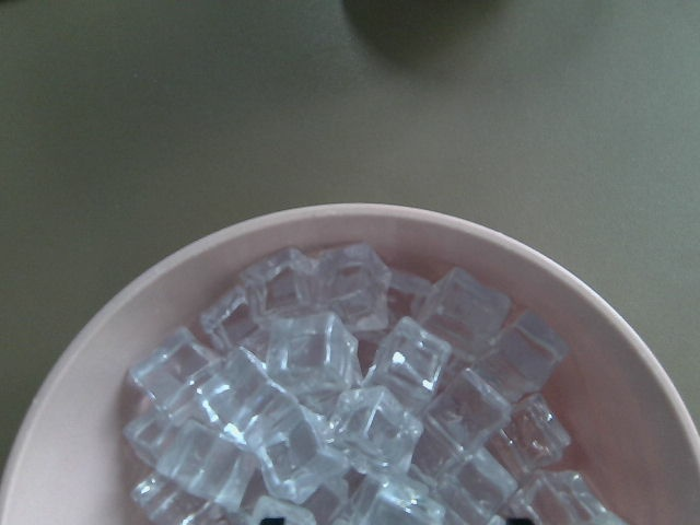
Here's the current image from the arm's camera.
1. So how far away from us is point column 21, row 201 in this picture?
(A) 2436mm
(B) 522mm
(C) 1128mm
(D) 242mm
D
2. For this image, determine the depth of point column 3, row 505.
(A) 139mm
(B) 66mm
A
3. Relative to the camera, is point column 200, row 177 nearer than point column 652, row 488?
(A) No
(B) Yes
A
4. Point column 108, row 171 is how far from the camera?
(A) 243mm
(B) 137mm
A
